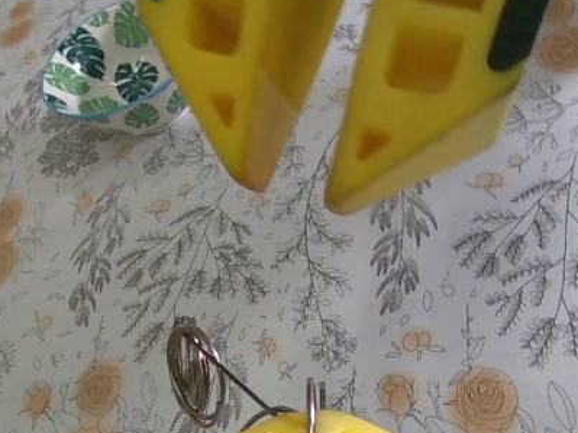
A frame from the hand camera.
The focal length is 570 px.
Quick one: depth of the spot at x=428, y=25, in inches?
3.4
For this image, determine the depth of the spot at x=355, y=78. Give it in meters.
0.092
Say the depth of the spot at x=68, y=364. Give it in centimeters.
32.1
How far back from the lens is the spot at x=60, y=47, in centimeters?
41.0
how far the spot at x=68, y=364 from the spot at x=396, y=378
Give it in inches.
7.3
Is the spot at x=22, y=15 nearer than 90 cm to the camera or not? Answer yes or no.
yes
